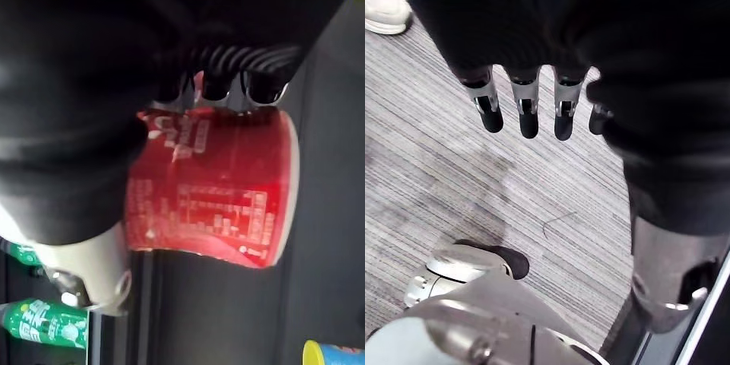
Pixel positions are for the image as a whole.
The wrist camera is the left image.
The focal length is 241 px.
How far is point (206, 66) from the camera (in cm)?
8.2
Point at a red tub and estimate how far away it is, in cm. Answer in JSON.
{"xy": [216, 188], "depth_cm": 9.1}
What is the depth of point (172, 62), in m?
0.070
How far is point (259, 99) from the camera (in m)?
0.111
